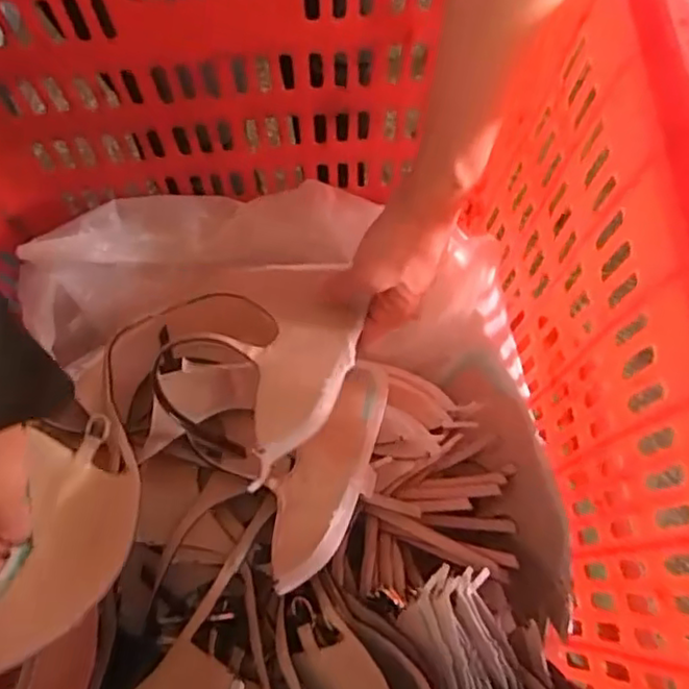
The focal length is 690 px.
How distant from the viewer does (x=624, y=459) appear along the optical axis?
35.9 cm

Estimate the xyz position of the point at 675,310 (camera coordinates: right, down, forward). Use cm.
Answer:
(14.6, -1.5, 30.6)

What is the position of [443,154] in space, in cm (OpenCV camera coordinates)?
(5.6, -10.8, 39.4)

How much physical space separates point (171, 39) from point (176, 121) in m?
0.08

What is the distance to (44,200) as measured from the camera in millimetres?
556

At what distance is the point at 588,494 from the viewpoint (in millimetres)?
423

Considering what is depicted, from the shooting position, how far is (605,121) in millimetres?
370

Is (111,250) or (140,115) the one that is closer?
(140,115)

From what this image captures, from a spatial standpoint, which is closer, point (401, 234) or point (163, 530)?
point (401, 234)

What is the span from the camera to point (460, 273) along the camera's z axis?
52.8 centimetres

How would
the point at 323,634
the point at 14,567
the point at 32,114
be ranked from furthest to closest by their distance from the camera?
the point at 32,114 → the point at 323,634 → the point at 14,567

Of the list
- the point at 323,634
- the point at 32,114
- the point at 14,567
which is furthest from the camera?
the point at 32,114

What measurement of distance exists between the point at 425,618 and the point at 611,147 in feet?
0.94

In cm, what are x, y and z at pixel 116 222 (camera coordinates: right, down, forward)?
(-18.8, -10.0, 56.2)

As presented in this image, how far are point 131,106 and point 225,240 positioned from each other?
0.13 m

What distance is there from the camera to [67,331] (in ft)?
1.93

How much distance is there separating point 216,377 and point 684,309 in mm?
357

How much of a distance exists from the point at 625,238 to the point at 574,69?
0.395 ft

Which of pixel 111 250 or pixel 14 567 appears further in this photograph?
pixel 111 250

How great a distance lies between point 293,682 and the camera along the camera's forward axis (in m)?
0.42

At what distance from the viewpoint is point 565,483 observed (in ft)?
1.53

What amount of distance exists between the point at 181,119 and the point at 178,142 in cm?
2.4

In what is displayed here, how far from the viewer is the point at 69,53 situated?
0.44m
